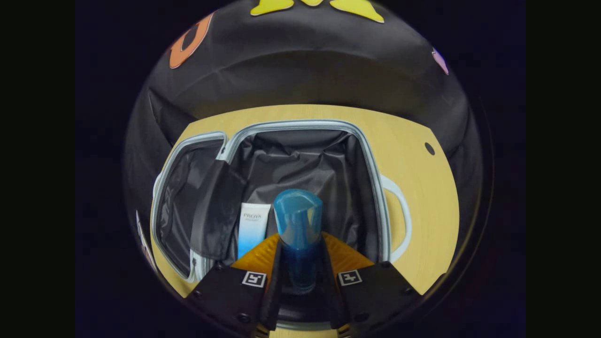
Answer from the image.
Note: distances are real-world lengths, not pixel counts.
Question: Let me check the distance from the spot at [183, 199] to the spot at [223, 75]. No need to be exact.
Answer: About 0.47 m.

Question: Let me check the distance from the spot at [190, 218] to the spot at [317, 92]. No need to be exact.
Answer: About 0.52 m.

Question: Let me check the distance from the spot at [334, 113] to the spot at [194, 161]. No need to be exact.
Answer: About 0.43 m.

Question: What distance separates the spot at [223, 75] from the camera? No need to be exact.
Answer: About 0.35 m.

